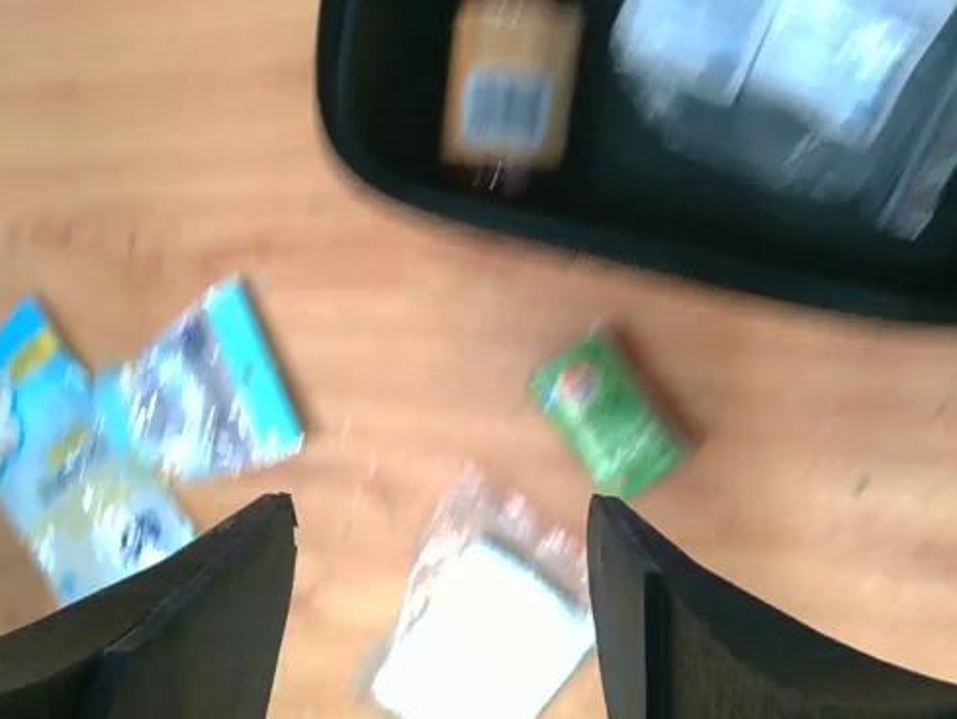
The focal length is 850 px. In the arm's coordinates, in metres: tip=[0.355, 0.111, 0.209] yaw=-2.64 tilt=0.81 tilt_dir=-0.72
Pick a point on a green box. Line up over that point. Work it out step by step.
Green box: at (609, 412)
Spot straight below the gripper: (617, 404)
Gap right in the image ≈ -0.003 m
Gap up in the image ≈ -0.003 m
Image right, in the arm's axes = (cos(yaw), sin(yaw)) = (cos(-2.64), sin(-2.64)) = (-0.877, -0.481)
Image up, in the arm's axes = (-sin(yaw), cos(yaw)) = (0.481, -0.877)
Move = gap right · image right + gap up · image up = -0.003 · (-0.877, -0.481) + (-0.003) · (0.481, -0.877) = (0.001, 0.004) m
Target = tip + move = (0.355, 0.111) + (0.001, 0.004) = (0.356, 0.115) m
Length of the move = √(0.001² + 0.004²) = 0.004 m
Lined up already (within 0.02 m)? 0.004 < 0.02, so yes
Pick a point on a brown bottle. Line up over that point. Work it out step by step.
Brown bottle: at (505, 83)
Spot straight below the gripper: (617, 404)
Gap right in the image ≈ -0.032 m
Gap up in the image ≈ 0.109 m
Image right, in the arm's axes = (cos(yaw), sin(yaw)) = (cos(-2.64), sin(-2.64)) = (-0.877, -0.481)
Image up, in the arm's axes = (-sin(yaw), cos(yaw)) = (0.481, -0.877)
Move = gap right · image right + gap up · image up = -0.032 · (-0.877, -0.481) + 0.109 · (0.481, -0.877) = (0.080, -0.080) m
Target = tip + move = (0.355, 0.111) + (0.080, -0.080) = (0.435, 0.031) m
Length of the move = √(0.080² + (-0.080)²) = 0.113 m
Lined up already (within 0.02 m)? 0.113 ≥ 0.02, so no
